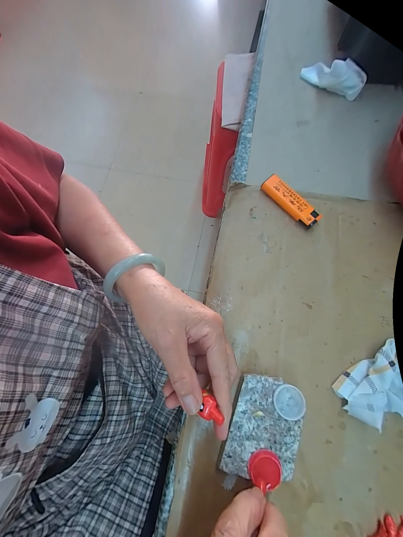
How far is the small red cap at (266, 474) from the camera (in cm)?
17.3
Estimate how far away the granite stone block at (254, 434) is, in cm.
19.3
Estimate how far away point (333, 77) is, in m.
0.288
